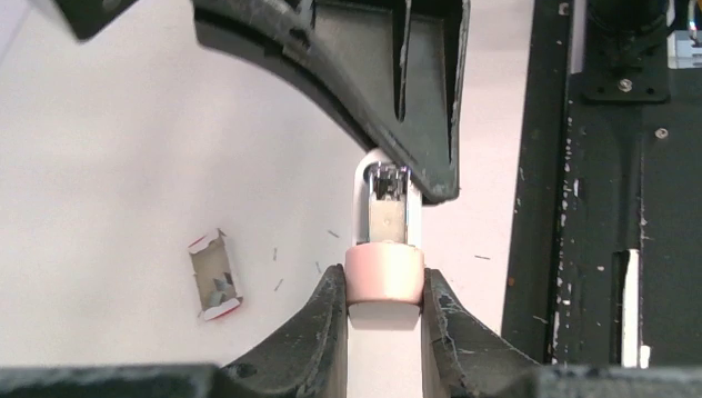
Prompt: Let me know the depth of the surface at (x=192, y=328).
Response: about 45 centimeters

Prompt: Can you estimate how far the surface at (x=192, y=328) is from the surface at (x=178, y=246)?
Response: about 9 centimeters

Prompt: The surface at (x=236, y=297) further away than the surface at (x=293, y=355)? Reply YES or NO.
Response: YES

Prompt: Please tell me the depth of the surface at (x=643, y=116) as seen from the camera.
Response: about 39 centimeters

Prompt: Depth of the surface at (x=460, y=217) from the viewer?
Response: about 41 centimeters

